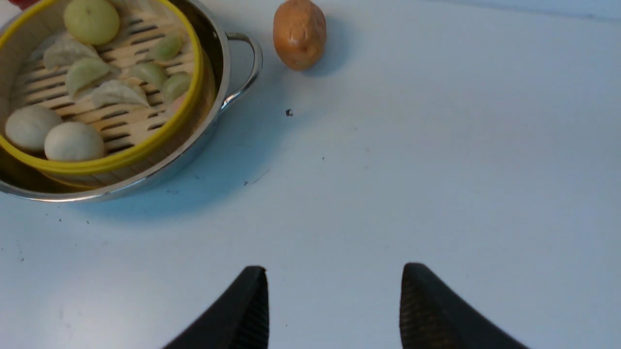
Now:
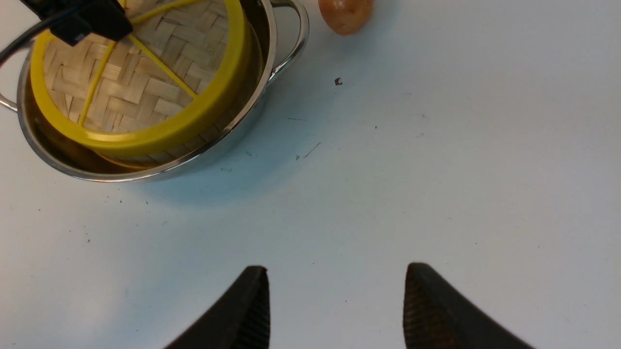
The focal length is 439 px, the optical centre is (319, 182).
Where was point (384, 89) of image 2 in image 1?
[332, 124]
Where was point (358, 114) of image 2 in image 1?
[305, 145]
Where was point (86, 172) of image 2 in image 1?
[28, 191]
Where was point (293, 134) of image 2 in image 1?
[242, 162]
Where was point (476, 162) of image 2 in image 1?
[412, 197]
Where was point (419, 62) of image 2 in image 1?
[365, 101]
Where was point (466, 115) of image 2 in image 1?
[405, 153]
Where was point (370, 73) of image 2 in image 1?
[319, 108]
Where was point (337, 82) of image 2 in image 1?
[288, 113]
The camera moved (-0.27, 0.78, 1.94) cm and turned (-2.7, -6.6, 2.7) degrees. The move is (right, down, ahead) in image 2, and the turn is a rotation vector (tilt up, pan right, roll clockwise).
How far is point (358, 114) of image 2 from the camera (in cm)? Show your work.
In image 1: (305, 145)
Lens distortion: small
With the camera's turn undone = (305, 145) rotated by (2.7, 6.6, -2.7) degrees = (353, 123)
Disparity in y = 123 - 114 = 9 px, too small to triangulate
Estimated depth ≈ 46.3 cm
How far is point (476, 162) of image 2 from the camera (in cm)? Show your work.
In image 1: (412, 197)
Lens distortion: small
With the camera's turn undone = (412, 197) rotated by (2.7, 6.6, -2.7) degrees = (467, 171)
Disparity in x = 467 - 476 = -9 px, too small to triangulate
Estimated depth ≈ 42.3 cm
